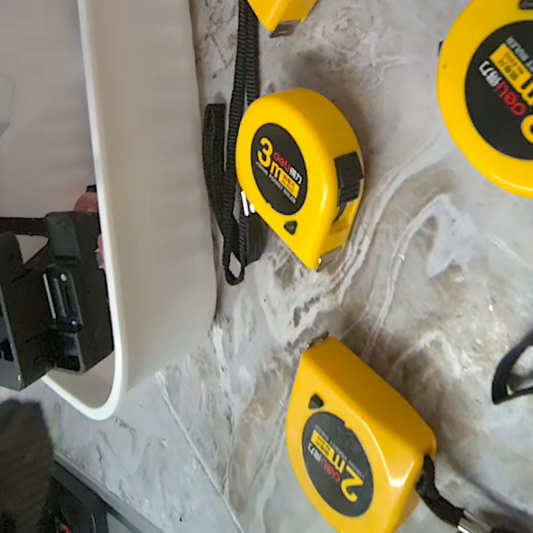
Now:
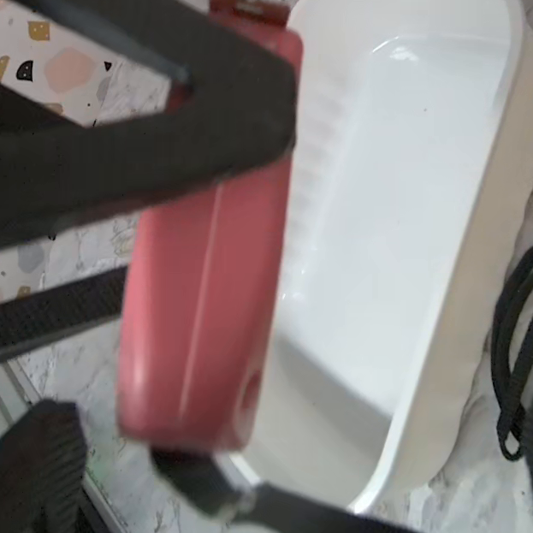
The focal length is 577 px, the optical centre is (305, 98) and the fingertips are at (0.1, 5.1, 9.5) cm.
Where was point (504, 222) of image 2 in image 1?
[166, 98]
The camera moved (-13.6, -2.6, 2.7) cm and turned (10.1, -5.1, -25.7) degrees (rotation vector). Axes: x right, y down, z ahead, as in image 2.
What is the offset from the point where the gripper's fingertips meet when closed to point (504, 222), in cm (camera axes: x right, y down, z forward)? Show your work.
Match in image 1: (166, 98)
Lens distortion: small
Corrected for the turn = (166, 98) rotated by (-10.1, 5.1, 25.7) degrees = (208, 148)
Disparity in x = 208 - 504 = -296 px
Pixels from centre = 208 - 305 = -97 px
Depth = (focal length × move right - pixels from centre × move ahead) / disparity = (577 × (-13.6) - (-97) × 2.7) / (-296) = (-7847.2 - (-261.9)) / (-296) = -7585.3 / (-296) = 25.6 cm
Right of the camera ≈ 8.8 cm
Down from the camera ≈ 5.2 cm
Offset = (right, down, depth) - fingertips = (8.8, 5.2, 25.6) - (0.1, 5.1, 9.5) = (8.7, 0.1, 16.1) cm
Is that point where the fingertips would close? no
